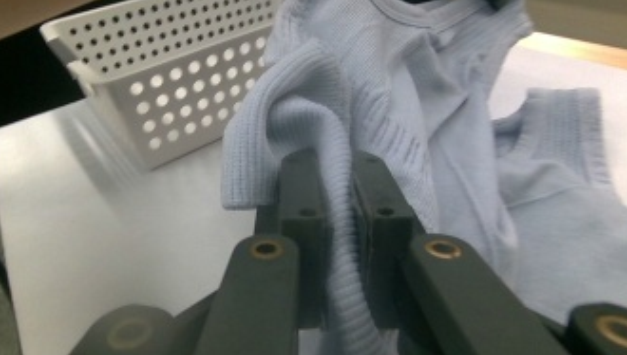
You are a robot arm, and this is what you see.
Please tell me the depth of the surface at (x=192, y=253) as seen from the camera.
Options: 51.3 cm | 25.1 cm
25.1 cm
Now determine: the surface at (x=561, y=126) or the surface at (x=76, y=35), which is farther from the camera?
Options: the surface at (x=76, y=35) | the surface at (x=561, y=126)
the surface at (x=76, y=35)
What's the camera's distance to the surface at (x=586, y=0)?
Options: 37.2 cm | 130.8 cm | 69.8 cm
130.8 cm
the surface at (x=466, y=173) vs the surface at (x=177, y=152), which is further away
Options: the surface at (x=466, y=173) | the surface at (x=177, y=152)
the surface at (x=177, y=152)
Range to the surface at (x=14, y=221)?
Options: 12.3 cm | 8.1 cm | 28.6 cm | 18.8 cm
28.6 cm
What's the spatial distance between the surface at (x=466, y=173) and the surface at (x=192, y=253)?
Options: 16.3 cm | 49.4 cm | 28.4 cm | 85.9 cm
16.3 cm
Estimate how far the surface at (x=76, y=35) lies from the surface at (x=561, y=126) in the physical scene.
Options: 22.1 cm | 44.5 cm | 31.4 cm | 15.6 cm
44.5 cm
